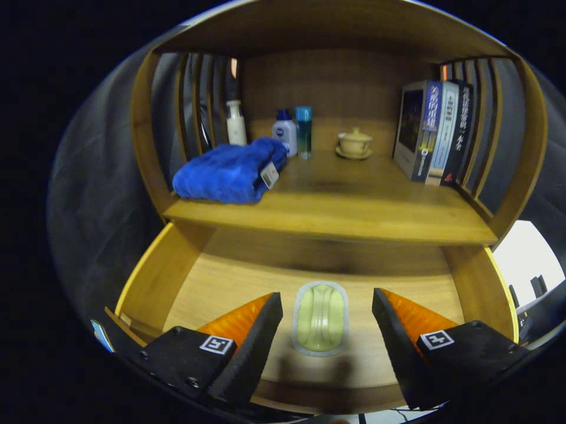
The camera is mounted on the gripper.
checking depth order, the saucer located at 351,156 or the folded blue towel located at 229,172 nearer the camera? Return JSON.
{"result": "folded blue towel"}
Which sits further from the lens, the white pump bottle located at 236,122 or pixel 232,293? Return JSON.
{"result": "white pump bottle located at 236,122"}
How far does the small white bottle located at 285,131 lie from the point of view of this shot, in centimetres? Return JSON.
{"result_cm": 44.1}
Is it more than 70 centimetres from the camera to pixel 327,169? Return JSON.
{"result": false}
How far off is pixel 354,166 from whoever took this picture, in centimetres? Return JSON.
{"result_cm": 40.7}
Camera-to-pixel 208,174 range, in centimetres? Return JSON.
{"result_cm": 29.3}
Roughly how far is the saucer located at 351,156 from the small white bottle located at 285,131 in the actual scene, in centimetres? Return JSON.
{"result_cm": 18.0}
